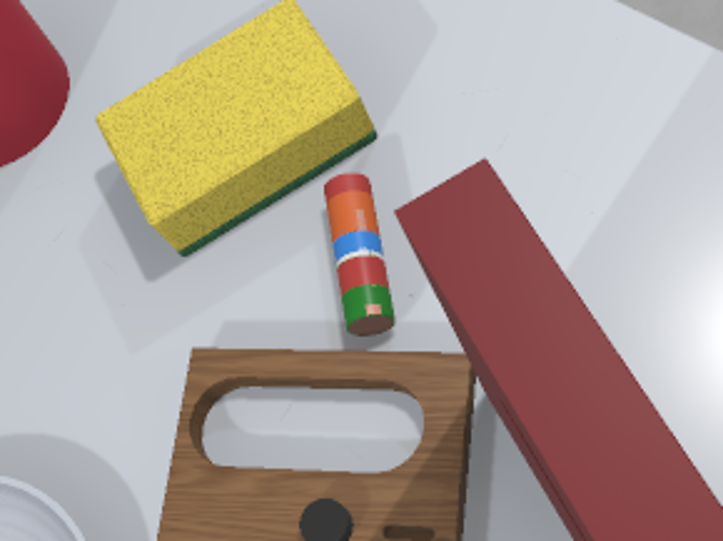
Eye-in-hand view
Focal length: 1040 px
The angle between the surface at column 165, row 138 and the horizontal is 0 degrees.
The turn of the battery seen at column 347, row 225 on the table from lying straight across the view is 81 degrees.
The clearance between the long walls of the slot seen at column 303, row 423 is 3.9 cm.
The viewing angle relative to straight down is 30 degrees.
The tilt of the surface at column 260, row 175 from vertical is 1 degree.
